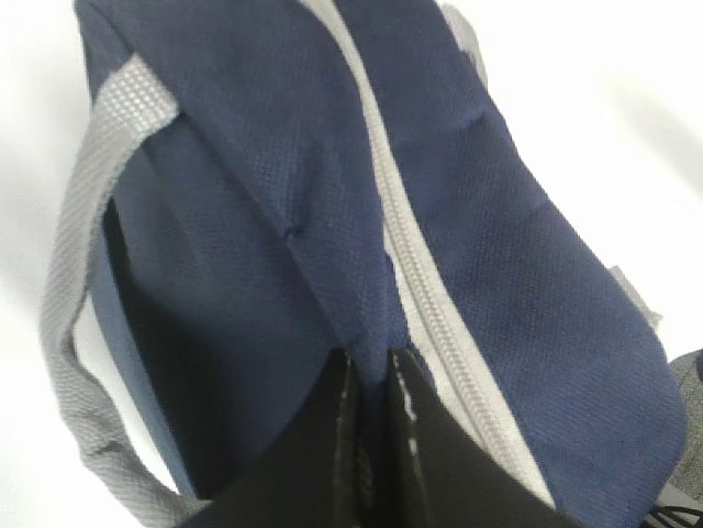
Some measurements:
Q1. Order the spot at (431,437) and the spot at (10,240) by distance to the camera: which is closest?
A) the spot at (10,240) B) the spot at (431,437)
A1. B)

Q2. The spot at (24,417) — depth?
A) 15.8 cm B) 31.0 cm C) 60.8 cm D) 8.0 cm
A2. B)

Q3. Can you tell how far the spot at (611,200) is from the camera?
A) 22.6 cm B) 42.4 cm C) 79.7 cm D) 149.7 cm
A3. B)

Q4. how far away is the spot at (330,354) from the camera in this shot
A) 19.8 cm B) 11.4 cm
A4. B)

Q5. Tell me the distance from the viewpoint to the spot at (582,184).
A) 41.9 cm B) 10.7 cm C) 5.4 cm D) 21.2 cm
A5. A)

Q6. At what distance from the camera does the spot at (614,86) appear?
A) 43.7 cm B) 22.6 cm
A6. A)

